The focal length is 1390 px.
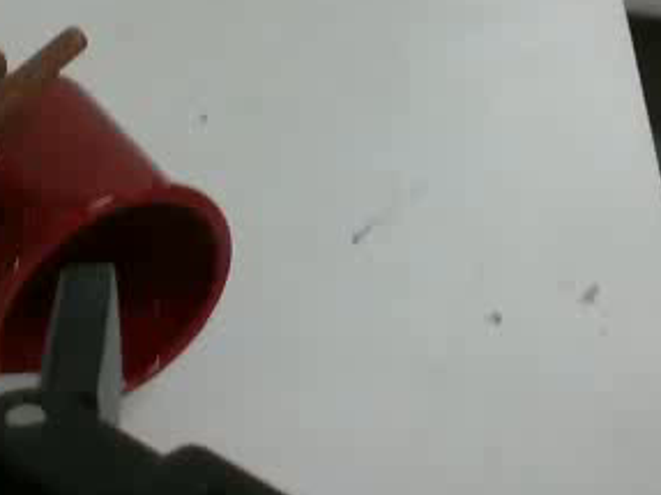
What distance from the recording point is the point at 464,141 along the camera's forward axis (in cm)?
69.1

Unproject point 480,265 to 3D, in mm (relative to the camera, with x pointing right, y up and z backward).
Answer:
(67, -8, -637)

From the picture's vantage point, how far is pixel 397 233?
64.1 cm

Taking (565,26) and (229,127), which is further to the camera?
(565,26)

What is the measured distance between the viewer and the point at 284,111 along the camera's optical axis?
2.236ft

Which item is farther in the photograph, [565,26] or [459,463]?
[565,26]

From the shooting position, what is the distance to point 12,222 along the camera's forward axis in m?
0.441

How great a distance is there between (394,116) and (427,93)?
2.6 cm

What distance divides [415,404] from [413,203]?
0.373 ft

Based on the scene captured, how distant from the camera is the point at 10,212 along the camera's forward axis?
0.442m

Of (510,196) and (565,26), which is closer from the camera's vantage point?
(510,196)

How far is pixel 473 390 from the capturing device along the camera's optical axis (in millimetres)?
589

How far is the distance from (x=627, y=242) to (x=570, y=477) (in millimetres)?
139

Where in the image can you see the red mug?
(102, 249)

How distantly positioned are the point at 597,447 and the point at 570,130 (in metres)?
0.189

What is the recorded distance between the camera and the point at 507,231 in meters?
0.655

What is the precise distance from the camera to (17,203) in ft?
1.452

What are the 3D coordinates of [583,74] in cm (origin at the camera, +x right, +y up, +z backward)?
(13.2, 9.1, -74.1)
